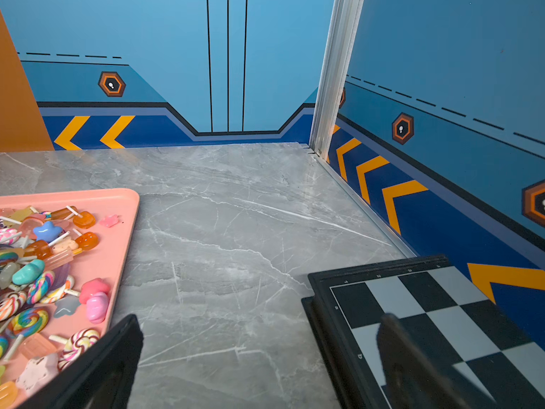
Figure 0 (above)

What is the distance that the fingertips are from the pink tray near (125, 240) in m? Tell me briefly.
0.255m, roughly.
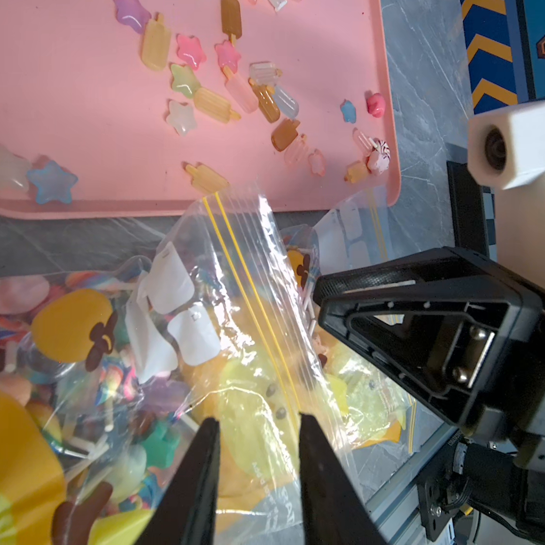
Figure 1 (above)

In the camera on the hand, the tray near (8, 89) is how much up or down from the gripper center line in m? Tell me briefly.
Offset is 0.082m up.
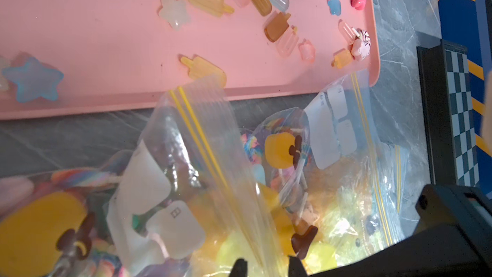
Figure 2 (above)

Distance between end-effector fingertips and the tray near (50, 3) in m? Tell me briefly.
0.167m.
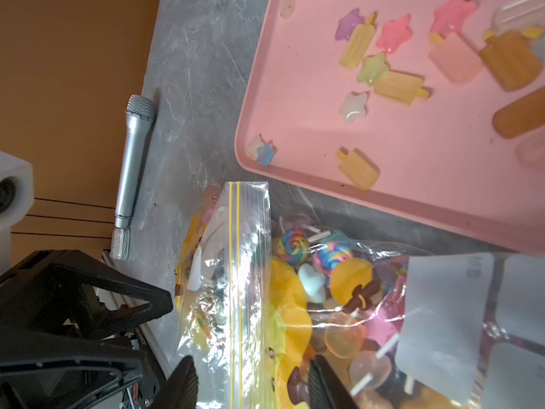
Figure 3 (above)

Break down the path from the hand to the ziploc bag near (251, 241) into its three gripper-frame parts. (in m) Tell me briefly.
You'd move 0.002m left, 0.001m up and 0.082m forward.
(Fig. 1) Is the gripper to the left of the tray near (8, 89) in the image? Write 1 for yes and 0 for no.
0
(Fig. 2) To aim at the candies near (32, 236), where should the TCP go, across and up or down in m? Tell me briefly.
0.085m left and 0.021m up should do it.
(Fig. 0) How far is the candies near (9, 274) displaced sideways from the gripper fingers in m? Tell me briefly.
Best guess: 0.226m left.
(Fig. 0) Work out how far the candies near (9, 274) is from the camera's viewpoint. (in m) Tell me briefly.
Roughly 0.216m.
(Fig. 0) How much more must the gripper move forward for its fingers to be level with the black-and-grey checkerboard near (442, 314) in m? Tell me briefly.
0.075m or so.
